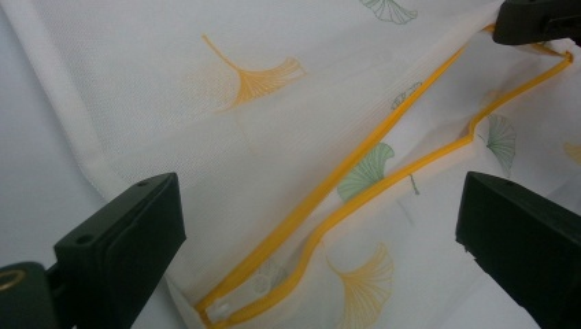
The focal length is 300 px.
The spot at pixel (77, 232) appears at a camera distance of 6.3 cm.
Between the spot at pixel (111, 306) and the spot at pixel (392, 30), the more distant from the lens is the spot at pixel (392, 30).
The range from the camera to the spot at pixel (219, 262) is 13.8 cm.
